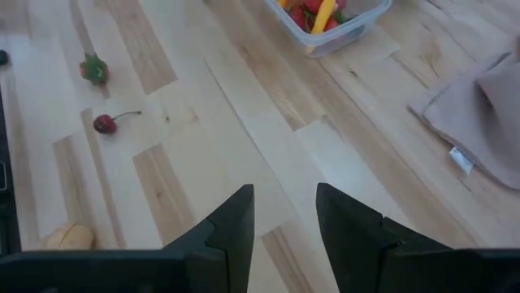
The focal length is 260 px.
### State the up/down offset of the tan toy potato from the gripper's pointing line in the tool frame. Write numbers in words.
down eleven centimetres

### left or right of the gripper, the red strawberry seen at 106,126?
left

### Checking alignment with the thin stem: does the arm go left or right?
left

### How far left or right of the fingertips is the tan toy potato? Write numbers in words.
left nineteen centimetres

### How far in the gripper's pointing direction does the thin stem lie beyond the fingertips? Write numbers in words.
twenty-three centimetres

